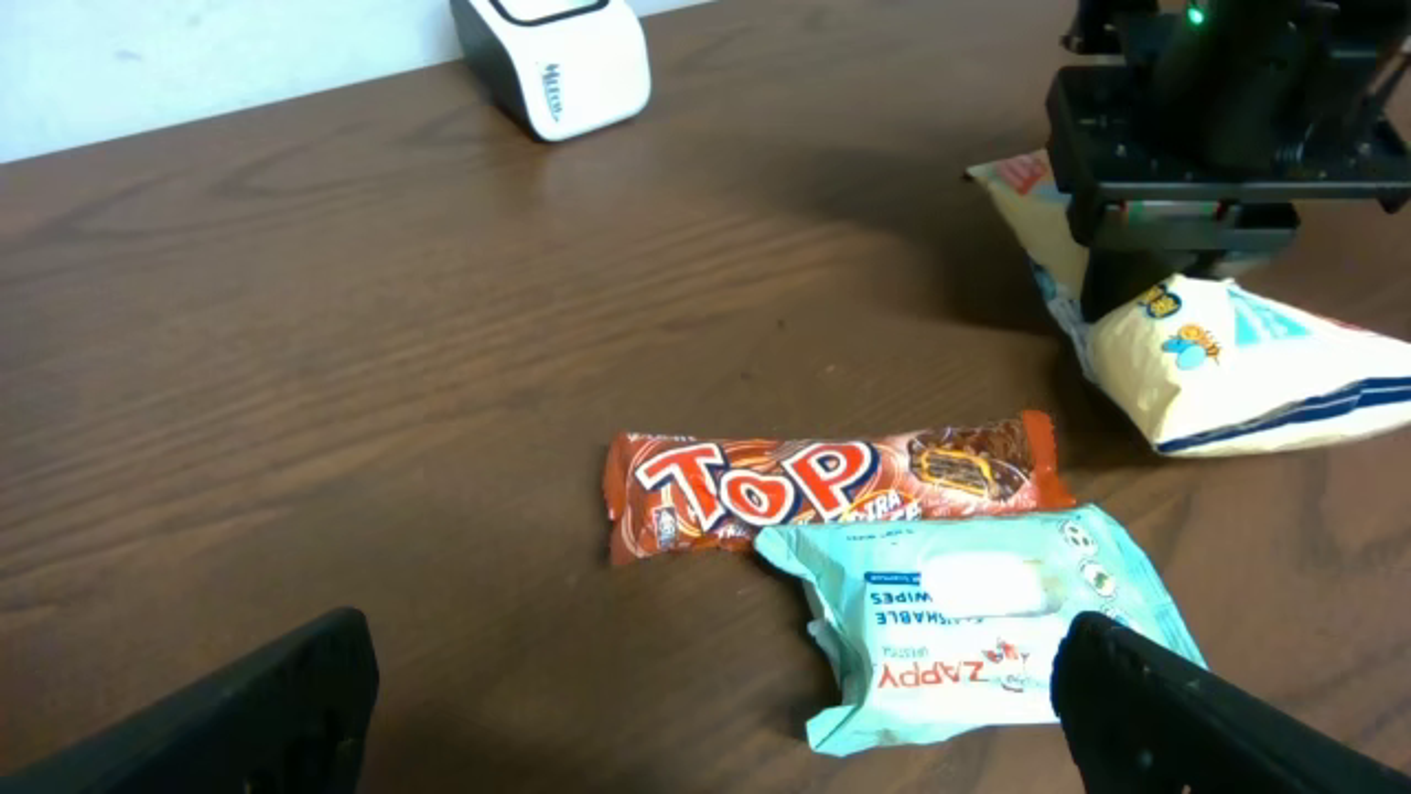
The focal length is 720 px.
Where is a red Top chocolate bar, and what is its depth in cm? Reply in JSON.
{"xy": [693, 488], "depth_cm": 25.8}
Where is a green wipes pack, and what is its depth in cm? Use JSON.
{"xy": [949, 598], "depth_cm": 21.0}
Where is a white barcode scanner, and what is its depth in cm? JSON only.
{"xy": [556, 51], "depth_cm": 41.2}
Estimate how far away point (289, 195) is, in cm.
40.3
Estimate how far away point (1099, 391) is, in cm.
31.3
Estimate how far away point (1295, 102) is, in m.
0.206
